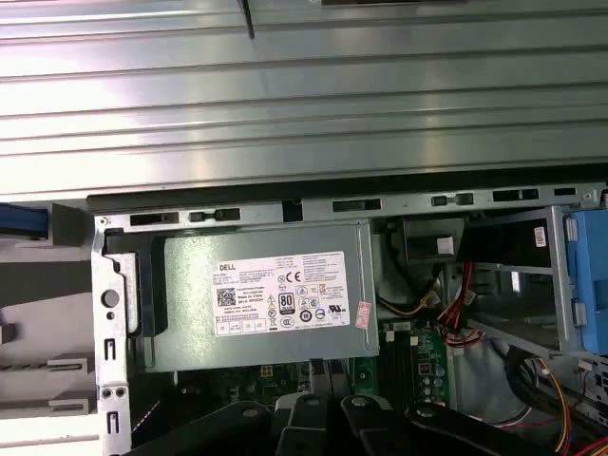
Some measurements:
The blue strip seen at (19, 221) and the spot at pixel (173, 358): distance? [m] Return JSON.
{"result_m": 0.194}

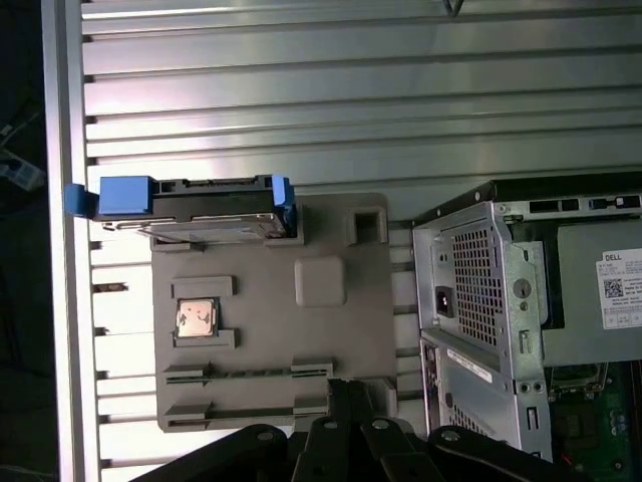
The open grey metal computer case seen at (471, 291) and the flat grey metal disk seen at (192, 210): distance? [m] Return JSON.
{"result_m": 0.195}

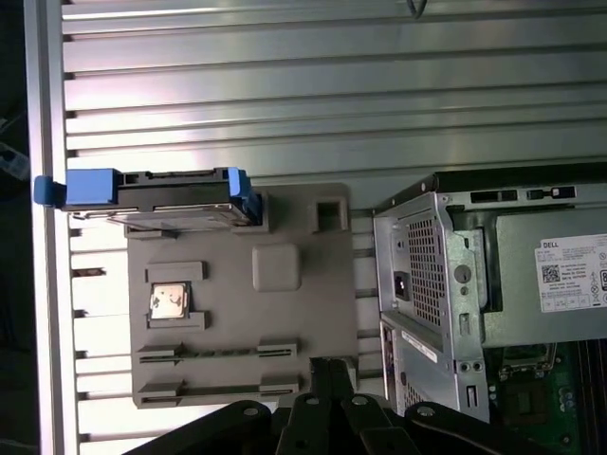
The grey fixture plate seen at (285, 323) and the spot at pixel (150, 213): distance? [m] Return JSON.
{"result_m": 0.185}

